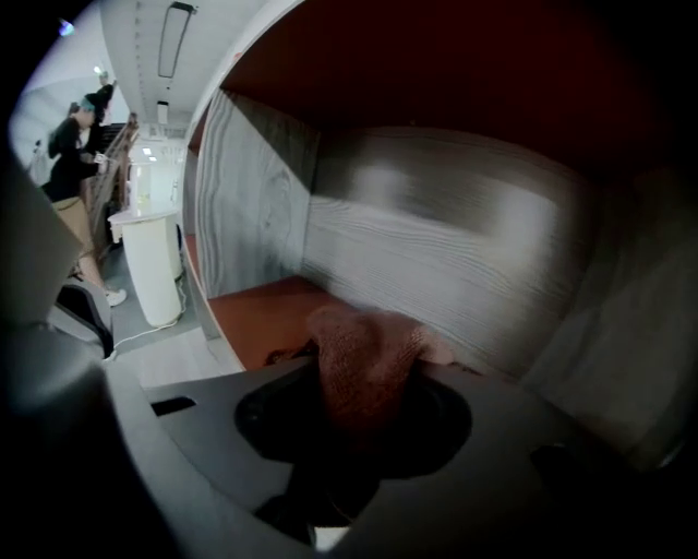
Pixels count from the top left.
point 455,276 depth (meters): 0.13
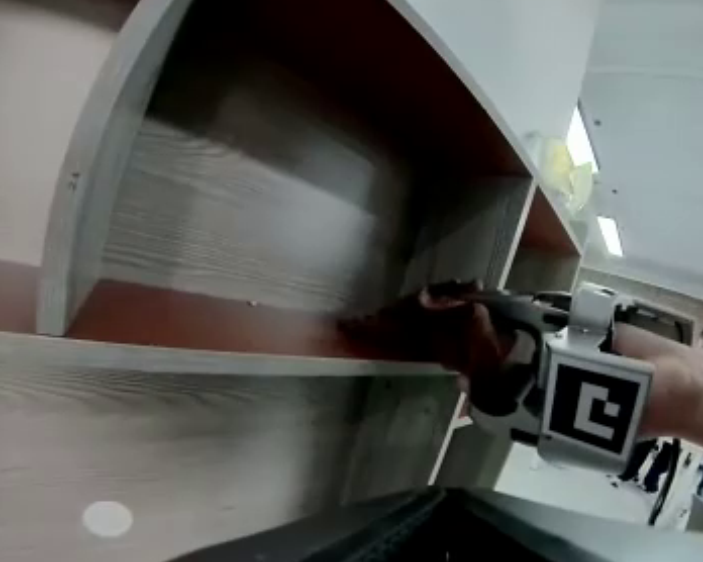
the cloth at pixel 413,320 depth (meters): 0.25
